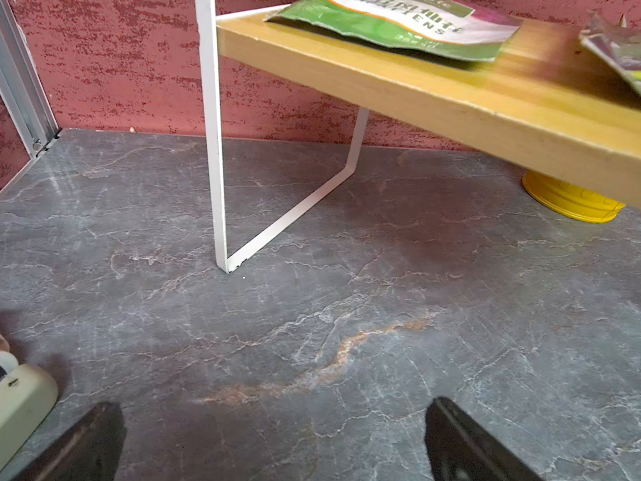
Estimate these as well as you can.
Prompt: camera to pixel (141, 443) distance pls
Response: 6.2 in.

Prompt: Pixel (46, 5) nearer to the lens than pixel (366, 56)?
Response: No.

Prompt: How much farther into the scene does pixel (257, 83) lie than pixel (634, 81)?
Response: 10.9 in.

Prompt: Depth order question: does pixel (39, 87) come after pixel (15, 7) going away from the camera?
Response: Yes.

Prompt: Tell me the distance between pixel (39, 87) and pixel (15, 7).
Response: 3.1 in.

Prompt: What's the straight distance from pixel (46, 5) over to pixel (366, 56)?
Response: 15.8 in.

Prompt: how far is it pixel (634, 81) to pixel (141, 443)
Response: 9.8 in.

